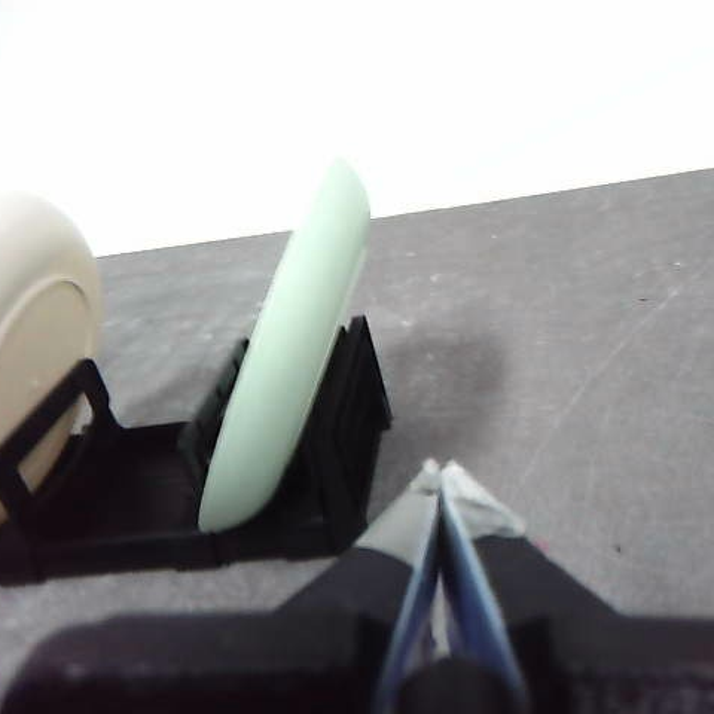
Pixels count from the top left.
Q1. Which one is closer up, the cream-white plate @ (14, 342) or the sage-green plate @ (290, 351)?
A1. the sage-green plate

Q2. In the actual world, the sage-green plate @ (290, 351) is how far from the cream-white plate @ (14, 342) (millimeters)? A rough figure will do.
A2. about 166 millimeters

Q3. real length of the sage-green plate @ (290, 351) (millimeters)? A rough figure will do.
A3. about 172 millimeters

